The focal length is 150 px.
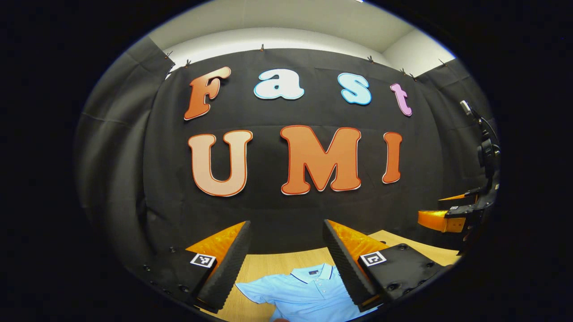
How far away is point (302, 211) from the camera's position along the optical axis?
62.1 centimetres

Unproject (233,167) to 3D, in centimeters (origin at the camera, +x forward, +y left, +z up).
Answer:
(58.9, 22.7, -1.6)

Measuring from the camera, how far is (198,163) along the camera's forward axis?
57.8 centimetres

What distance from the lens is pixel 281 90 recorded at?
606 millimetres

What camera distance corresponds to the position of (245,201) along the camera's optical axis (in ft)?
1.960

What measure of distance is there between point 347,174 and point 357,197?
0.155m

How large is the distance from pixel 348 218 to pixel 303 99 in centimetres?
70.4

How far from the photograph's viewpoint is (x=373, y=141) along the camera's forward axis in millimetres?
635

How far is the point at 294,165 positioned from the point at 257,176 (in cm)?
16.8

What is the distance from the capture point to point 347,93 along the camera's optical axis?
0.627m

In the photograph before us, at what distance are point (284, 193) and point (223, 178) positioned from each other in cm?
28.2

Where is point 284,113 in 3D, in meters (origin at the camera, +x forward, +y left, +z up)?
(0.604, 0.009, 0.256)

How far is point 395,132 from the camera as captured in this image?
2.144 ft

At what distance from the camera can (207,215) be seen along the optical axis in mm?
582

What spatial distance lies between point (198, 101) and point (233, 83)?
0.211 m

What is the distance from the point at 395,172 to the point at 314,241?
0.640 m

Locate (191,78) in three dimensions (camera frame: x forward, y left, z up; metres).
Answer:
(0.565, 0.563, 0.580)

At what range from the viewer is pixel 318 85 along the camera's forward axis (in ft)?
2.030
